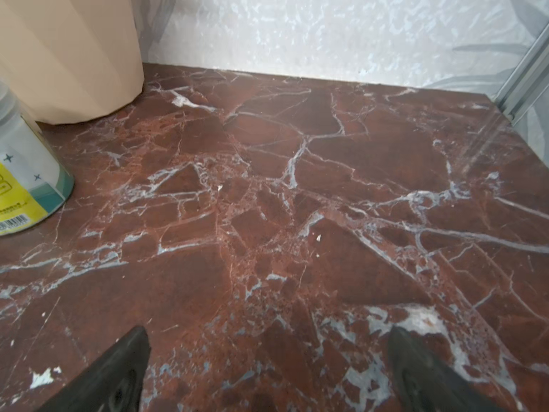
Given the gripper's current pointing direction, how far ahead of the fingertips is the can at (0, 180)?
(A) 4.8 centimetres (B) 19.0 centimetres (C) 9.5 centimetres
C
Does reaching the can mean moving the hand left or right?
(A) right (B) left
B
Should the arm shift up or down, in the image from its camera, to be aimed at the can?
(A) down (B) up
B
